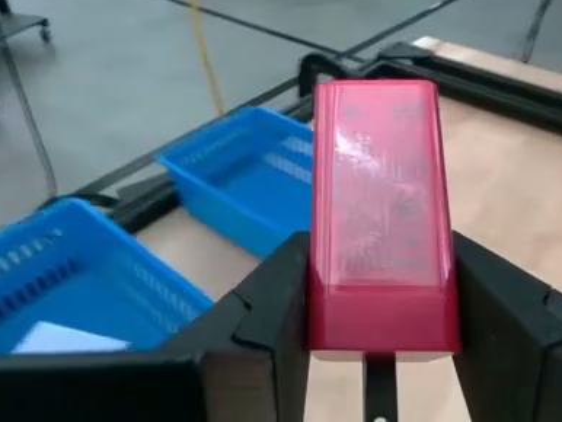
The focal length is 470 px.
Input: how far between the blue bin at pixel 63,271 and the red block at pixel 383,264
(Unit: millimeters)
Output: 304 mm
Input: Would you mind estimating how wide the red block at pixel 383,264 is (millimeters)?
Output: 23 mm
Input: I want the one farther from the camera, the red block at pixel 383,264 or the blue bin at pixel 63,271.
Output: the blue bin
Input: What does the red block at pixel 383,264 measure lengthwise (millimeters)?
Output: 50 mm
